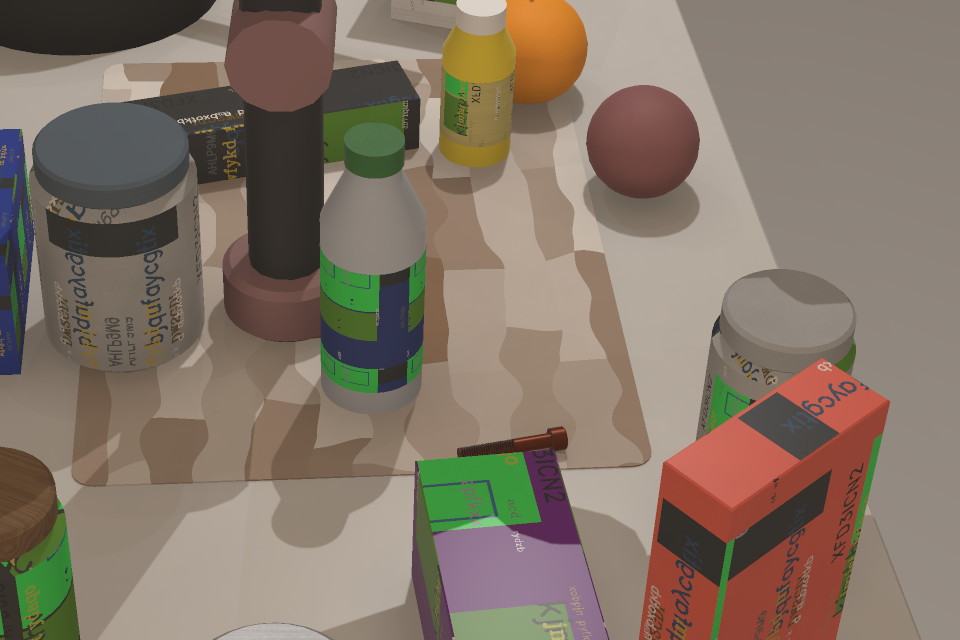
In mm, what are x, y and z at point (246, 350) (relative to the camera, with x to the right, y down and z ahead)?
(-127, 17, 1106)

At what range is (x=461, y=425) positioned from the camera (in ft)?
3.498

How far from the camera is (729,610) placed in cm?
81.8

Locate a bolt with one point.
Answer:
(520,444)

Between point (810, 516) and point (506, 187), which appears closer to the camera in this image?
point (810, 516)

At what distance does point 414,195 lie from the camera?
3.324 ft

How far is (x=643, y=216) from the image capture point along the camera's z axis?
4.002 feet

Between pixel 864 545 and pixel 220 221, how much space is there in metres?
0.427

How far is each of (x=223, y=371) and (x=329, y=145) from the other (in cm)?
20.4

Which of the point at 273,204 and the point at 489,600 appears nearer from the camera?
the point at 489,600

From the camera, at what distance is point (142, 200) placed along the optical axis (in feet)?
3.342

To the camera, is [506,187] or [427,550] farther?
[506,187]

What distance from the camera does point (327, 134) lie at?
4.044ft

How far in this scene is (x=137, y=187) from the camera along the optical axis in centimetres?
101.2

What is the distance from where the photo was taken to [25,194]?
3.735 feet

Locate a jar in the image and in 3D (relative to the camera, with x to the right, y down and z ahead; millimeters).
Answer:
[117, 236], at (-183, -42, 1023)

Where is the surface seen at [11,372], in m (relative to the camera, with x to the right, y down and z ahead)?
(-0.250, 0.028, 1.081)

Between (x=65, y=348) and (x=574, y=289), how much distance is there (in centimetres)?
28.8

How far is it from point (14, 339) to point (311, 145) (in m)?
0.188
